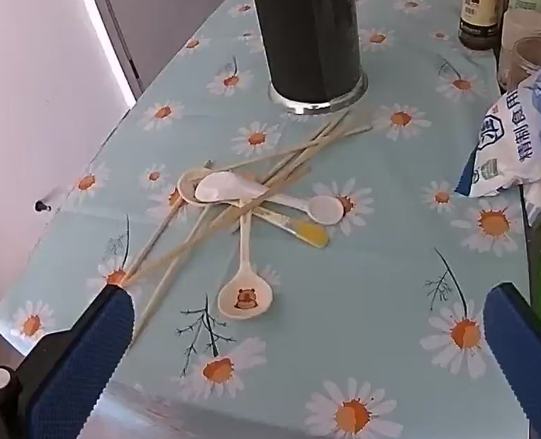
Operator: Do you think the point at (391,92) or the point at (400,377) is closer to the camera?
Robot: the point at (400,377)
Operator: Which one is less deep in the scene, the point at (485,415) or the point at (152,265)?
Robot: the point at (485,415)
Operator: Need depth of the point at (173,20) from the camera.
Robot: roughly 64.8 inches
